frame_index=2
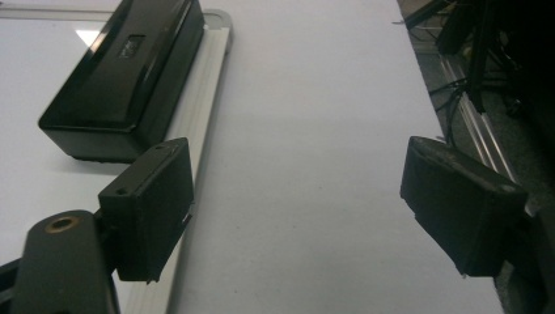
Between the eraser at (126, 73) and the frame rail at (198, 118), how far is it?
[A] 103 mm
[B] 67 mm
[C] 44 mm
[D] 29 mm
[C]
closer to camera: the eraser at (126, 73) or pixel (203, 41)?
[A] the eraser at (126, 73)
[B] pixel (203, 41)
[A]
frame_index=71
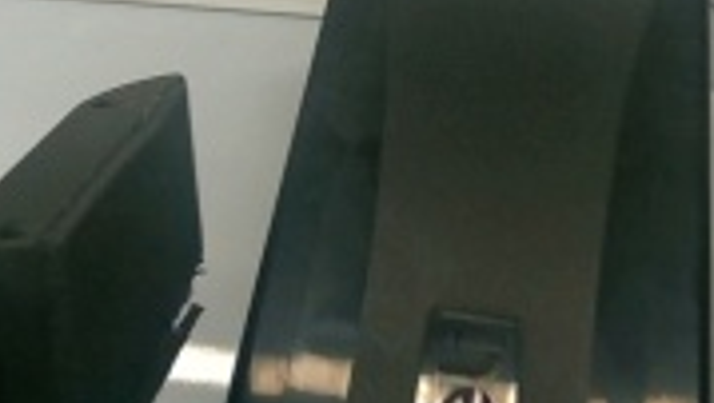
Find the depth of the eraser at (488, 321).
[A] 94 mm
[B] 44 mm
[A]
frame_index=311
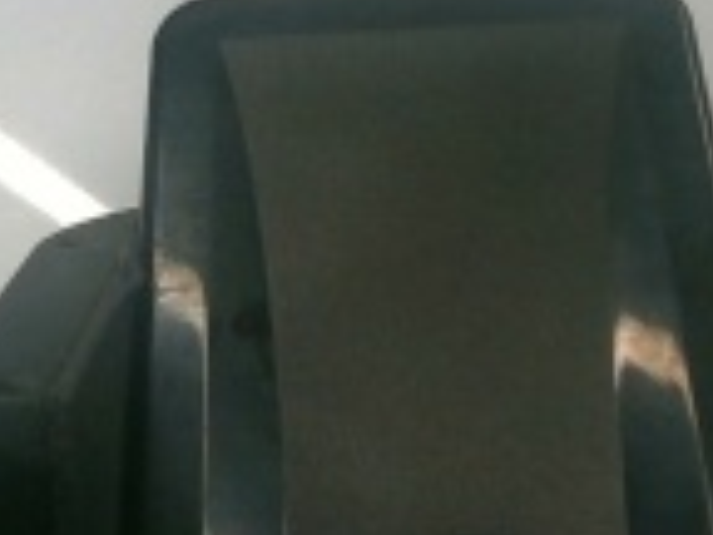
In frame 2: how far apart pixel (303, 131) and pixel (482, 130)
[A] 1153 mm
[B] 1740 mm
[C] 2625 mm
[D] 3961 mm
[A]
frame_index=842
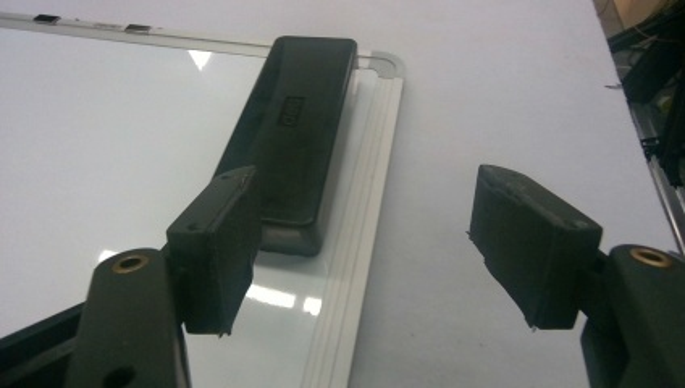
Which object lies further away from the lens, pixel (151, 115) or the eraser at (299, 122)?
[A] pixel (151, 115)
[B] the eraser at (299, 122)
[A]
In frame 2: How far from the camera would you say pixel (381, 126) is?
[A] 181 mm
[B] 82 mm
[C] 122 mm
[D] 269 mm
[A]
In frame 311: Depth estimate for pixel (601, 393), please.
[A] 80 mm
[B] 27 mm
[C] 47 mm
[A]
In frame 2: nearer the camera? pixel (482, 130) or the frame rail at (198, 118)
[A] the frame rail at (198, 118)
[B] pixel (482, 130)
[A]
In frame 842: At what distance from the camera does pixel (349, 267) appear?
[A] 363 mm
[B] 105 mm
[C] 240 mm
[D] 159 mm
[D]
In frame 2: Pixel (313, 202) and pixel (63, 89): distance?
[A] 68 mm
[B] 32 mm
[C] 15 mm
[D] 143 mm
[D]
